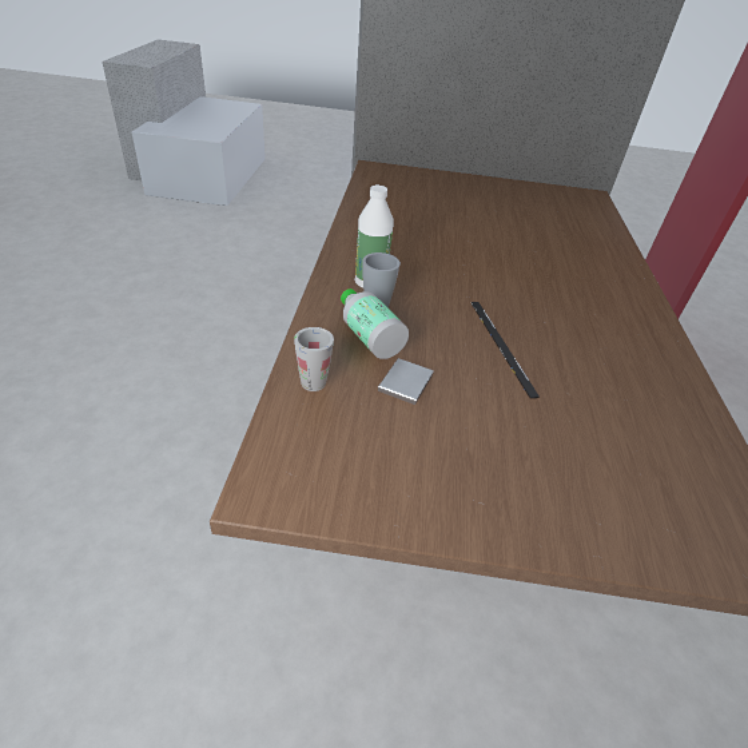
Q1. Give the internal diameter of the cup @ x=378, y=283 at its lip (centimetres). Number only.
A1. 5.5

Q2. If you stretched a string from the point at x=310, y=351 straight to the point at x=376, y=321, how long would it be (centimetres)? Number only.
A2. 14.5

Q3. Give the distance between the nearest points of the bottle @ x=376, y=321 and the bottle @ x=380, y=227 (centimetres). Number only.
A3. 7.8

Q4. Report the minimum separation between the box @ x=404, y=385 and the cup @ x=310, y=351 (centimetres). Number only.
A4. 7.8

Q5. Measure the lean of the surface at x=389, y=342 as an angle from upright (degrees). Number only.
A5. 0

